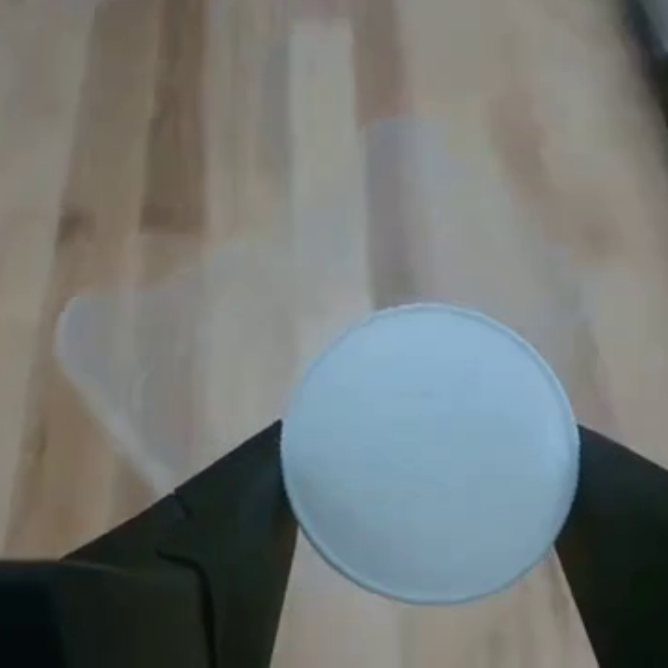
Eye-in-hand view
The distance from the fingertips to the white cap located at (429, 446) is 0.020 m.
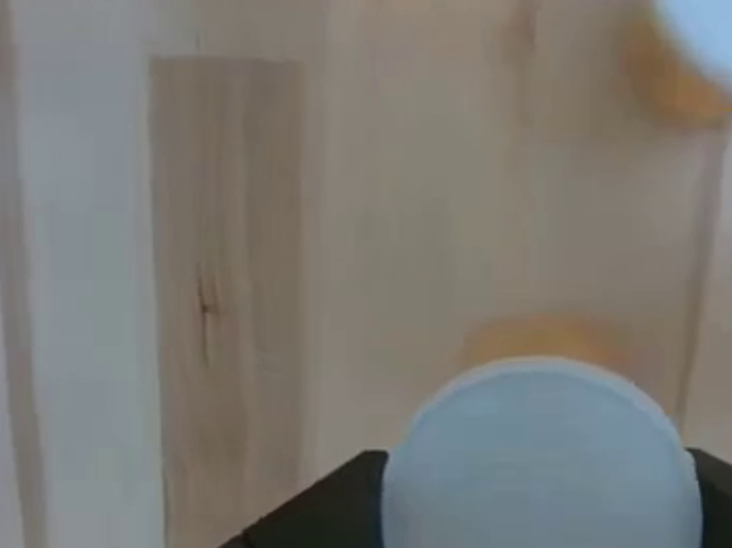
The distance from the fingertips to the white cap located at (540, 473) is 0.015 m.
